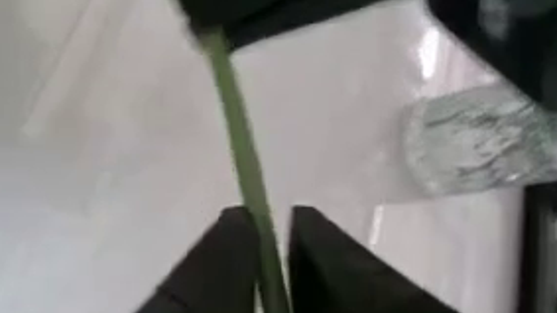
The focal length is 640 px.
Depth difference? the spot at (428, 132) vs. the spot at (46, 38).
A) 29.3 cm B) 17.4 cm C) 49.4 cm

B

Depth difference? the spot at (152, 97) vs. the spot at (331, 264).
A) 60.4 cm B) 17.7 cm C) 32.7 cm D) 111.6 cm

B

Now determine: the spot at (130, 241) or the spot at (215, 140), which is farther from the camera?
A) the spot at (130, 241) B) the spot at (215, 140)

B

Work out how far the spot at (164, 154) is from the camera's viewpoint.
A) 248.8 cm B) 25.9 cm C) 117.0 cm D) 55.0 cm

B

